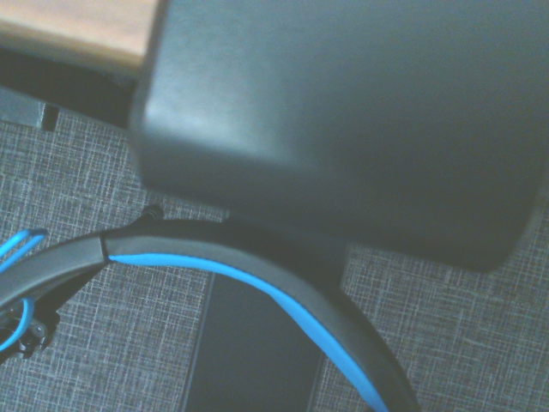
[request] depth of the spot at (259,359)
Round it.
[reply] roughly 15 centimetres
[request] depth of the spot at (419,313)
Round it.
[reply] roughly 77 centimetres
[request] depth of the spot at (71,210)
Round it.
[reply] roughly 81 centimetres
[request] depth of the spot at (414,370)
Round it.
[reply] roughly 78 centimetres
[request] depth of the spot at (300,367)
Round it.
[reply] roughly 15 centimetres
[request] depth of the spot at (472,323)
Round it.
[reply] roughly 78 centimetres
